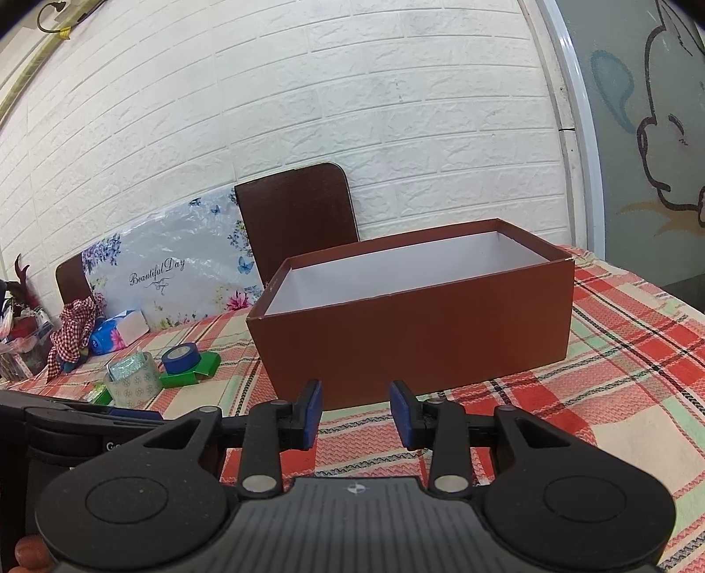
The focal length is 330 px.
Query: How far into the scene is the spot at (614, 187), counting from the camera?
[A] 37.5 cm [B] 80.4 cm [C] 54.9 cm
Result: [C] 54.9 cm
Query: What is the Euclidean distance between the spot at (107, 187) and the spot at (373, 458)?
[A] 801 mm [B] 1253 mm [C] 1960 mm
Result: [A] 801 mm
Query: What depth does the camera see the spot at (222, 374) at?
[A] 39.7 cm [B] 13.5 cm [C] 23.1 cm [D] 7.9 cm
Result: [A] 39.7 cm
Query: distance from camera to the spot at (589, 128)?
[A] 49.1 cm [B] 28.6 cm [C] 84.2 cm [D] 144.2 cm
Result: [A] 49.1 cm
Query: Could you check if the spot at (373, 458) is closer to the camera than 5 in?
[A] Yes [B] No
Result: [B] No
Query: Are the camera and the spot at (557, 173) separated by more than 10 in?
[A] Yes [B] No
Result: [A] Yes
